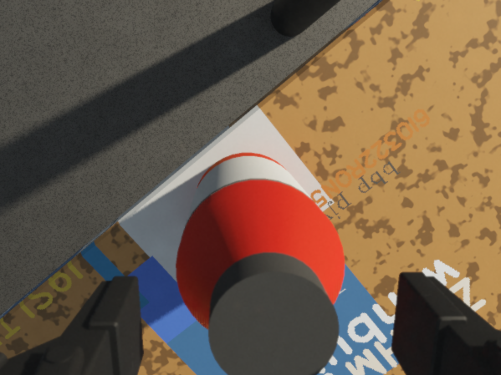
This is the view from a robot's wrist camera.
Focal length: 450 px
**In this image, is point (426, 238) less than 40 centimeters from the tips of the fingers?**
yep

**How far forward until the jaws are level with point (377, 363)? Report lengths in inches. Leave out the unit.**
4.2

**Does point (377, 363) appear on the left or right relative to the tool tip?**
right

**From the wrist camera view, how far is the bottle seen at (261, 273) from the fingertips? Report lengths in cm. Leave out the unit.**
2.2

